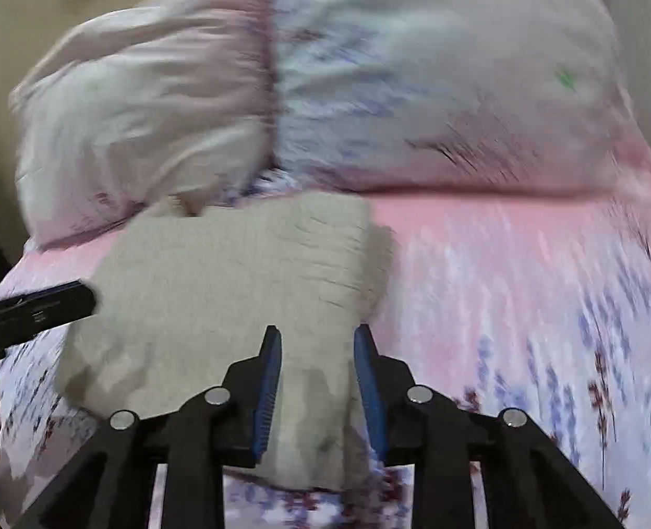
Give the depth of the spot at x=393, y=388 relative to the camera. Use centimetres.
8.3 cm

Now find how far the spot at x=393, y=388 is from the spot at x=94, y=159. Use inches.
17.2 in

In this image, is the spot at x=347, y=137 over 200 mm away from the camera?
Yes

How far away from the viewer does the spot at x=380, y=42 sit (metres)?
0.240 m

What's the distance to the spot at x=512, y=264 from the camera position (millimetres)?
237 mm

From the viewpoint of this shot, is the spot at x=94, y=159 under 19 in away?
Yes

